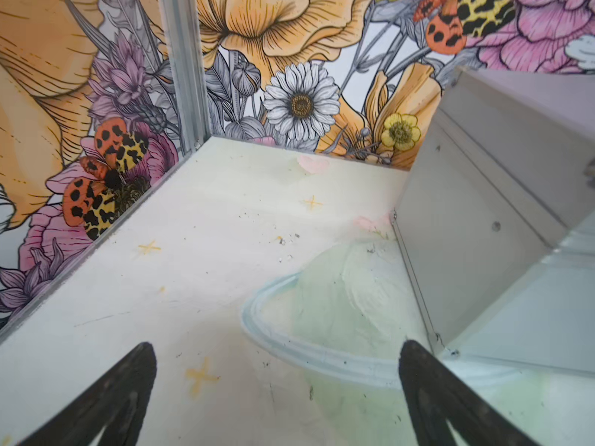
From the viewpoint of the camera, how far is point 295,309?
8.77 inches

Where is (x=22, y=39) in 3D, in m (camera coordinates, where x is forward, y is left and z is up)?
(0.192, 0.235, 0.147)

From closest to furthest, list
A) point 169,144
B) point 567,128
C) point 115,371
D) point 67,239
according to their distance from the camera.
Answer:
point 115,371
point 567,128
point 67,239
point 169,144

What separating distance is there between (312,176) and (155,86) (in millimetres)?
267

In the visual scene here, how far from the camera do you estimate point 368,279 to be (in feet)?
0.837

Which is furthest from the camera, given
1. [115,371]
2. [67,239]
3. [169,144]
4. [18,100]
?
[169,144]

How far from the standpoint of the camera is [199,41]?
0.386 metres

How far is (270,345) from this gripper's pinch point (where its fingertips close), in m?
0.113

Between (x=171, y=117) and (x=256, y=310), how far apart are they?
0.350 metres

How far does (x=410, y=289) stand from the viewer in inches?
9.92

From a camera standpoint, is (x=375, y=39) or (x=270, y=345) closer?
(x=270, y=345)

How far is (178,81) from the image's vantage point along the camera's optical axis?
15.51 inches

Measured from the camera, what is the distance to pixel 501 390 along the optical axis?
198 mm

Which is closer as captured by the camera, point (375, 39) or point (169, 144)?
point (375, 39)

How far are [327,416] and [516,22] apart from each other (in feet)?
1.465

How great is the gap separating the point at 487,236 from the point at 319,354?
13.8 centimetres

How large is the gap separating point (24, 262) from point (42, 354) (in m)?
0.114

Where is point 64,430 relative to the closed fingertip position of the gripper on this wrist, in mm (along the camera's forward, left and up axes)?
(-39, 47, 2)

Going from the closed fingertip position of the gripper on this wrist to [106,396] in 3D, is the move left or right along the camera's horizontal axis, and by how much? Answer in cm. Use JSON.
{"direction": "left", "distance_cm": 4.5}

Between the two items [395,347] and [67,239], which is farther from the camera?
[67,239]

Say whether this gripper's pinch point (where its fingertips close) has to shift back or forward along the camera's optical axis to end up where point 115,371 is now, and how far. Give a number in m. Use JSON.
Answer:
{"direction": "back", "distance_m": 0.021}

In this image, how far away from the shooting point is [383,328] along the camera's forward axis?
0.220 metres

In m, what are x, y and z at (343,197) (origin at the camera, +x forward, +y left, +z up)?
(0.348, -0.061, 0.034)

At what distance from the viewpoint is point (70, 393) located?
0.525ft

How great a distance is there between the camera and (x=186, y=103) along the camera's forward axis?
0.419 m

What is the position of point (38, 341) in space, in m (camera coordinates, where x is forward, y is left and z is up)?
(0.178, 0.197, -0.084)

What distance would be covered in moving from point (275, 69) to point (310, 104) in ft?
0.252
